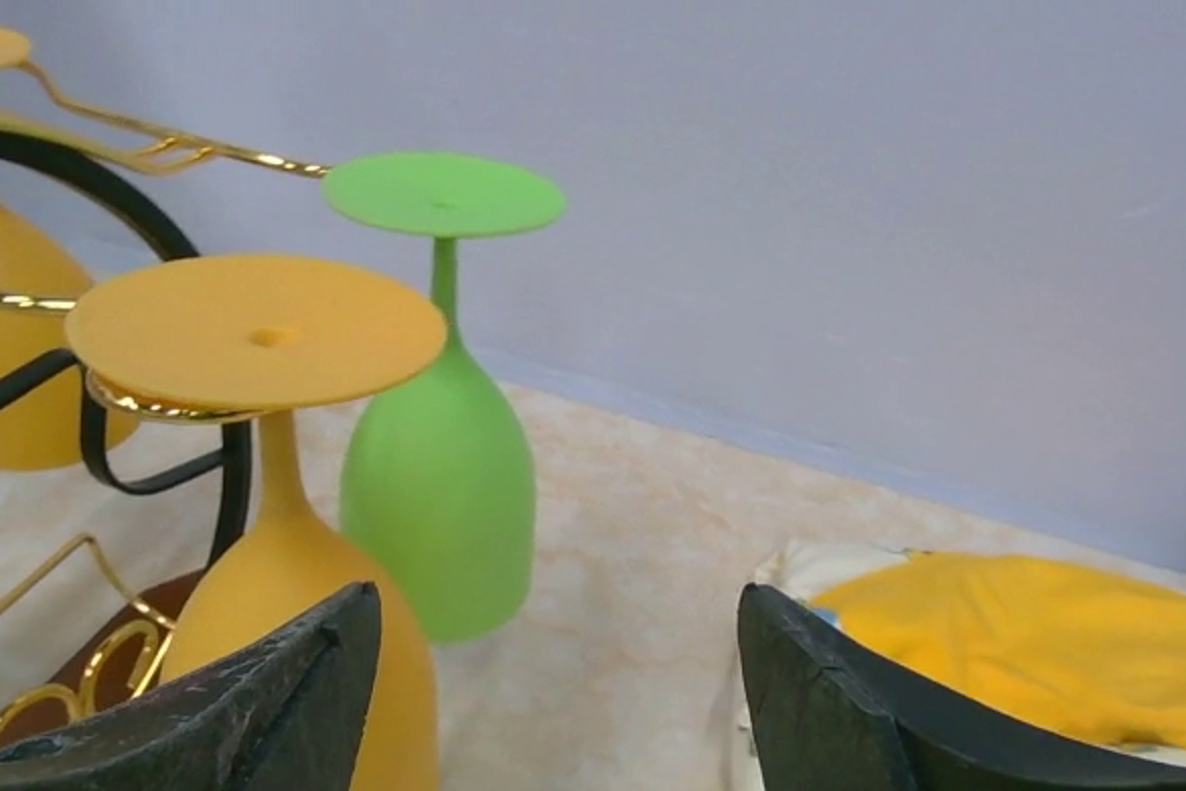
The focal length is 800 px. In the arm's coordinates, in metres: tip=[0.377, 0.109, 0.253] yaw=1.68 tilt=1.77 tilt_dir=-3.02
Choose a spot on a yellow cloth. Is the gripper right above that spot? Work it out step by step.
Yellow cloth: pixel (1099, 658)
Spot straight below the gripper: below the image
Error right in the image ~ 0.271 m
Error up in the image ~ 0.140 m
Image right, in the arm's axes = (cos(yaw), sin(yaw)) = (cos(1.68), sin(1.68)) = (-0.109, 0.994)
Image up, in the arm's axes = (-sin(yaw), cos(yaw)) = (-0.994, -0.109)
Move = error right * image right + error up * image up = 0.271 * (-0.109, 0.994) + 0.140 * (-0.994, -0.109) = (-0.169, 0.254) m
New position = tip + move = (0.377, 0.109) + (-0.169, 0.254) = (0.208, 0.363) m
Distance to move = sqrt((-0.169)**2 + 0.254**2) = 0.305 m
Lined up (within 0.02 m)? 0.305 >= 0.02, so no
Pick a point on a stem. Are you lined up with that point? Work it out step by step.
Stem: pixel (280, 457)
Spot straight below the gripper: below the image
Error right in the image ~ -0.065 m
Error up in the image ~ 0.043 m
Image right, in the arm's axes = (cos(yaw), sin(yaw)) = (cos(1.68), sin(1.68)) = (-0.109, 0.994)
Image up, in the arm's axes = (-sin(yaw), cos(yaw)) = (-0.994, -0.109)
Move = error right * image right + error up * image up = -0.065 * (-0.109, 0.994) + 0.043 * (-0.994, -0.109) = (-0.036, -0.069) m
New position = tip + move = (0.377, 0.109) + (-0.036, -0.069) = (0.341, 0.040) m
Distance to move = sqrt((-0.036)**2 + (-0.069)**2) = 0.078 m
Lined up (within 0.02 m)? 0.078 >= 0.02, so no
